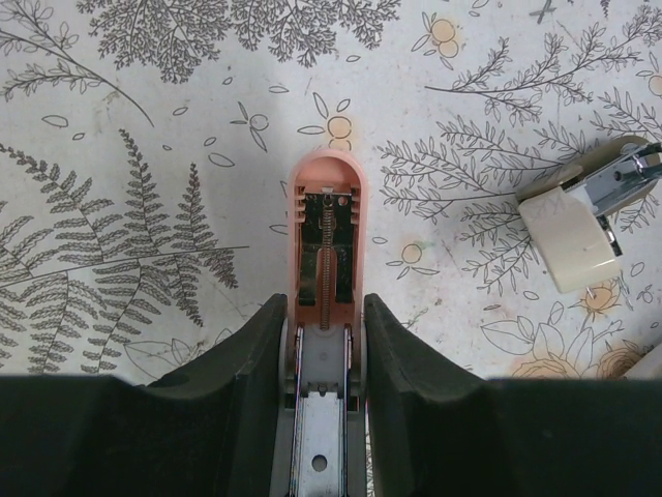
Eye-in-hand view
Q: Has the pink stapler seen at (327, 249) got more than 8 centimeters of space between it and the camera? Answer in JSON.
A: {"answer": true}
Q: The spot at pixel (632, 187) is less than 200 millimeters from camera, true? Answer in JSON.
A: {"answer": true}
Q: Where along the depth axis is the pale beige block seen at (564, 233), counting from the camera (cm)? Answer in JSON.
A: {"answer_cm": 10.6}
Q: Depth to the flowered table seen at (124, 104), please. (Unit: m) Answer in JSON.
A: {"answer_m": 0.148}
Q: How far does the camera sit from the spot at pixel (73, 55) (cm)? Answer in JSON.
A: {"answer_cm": 14.5}
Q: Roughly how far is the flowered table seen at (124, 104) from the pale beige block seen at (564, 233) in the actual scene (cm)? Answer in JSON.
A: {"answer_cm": 15.3}
